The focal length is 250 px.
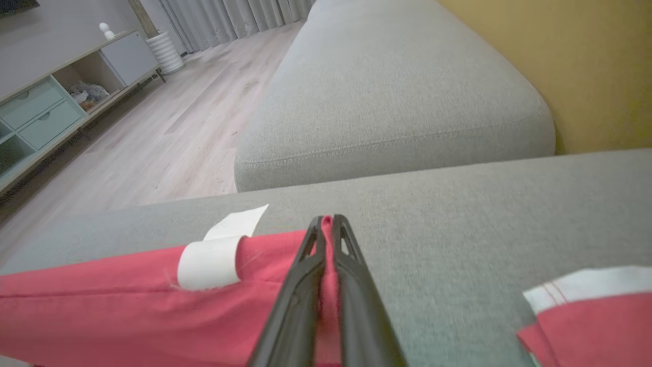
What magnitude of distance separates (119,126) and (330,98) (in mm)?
2236

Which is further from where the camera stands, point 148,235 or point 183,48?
point 183,48

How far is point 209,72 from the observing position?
2323mm

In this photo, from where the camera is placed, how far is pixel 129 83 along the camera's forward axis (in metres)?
2.11

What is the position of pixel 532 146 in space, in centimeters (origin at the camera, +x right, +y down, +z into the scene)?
(30.4, -8.5, 36.3)

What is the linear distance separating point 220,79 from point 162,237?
7.139 feet

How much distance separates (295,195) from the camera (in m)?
0.31

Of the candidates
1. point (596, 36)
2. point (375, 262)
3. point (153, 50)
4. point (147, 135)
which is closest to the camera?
point (375, 262)

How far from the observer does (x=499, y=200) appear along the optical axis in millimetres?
222

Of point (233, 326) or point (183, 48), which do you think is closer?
point (233, 326)

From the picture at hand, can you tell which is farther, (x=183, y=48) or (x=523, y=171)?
(x=183, y=48)

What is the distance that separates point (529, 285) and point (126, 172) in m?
1.71

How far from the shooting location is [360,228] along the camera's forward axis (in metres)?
0.23

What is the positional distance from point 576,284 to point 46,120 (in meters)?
2.46

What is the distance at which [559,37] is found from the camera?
14.15 inches

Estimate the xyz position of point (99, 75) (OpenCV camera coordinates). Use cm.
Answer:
(-190.0, -107.2, 201.3)

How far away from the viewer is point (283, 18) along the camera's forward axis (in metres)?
2.95

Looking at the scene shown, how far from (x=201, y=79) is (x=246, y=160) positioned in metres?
2.25

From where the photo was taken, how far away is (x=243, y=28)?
3052 millimetres

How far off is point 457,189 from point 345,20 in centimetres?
84.5

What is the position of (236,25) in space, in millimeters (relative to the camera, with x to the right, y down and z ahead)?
(-1102, -2191, 3033)

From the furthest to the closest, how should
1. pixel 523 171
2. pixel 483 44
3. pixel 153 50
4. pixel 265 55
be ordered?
pixel 153 50
pixel 265 55
pixel 483 44
pixel 523 171

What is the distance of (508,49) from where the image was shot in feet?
1.65
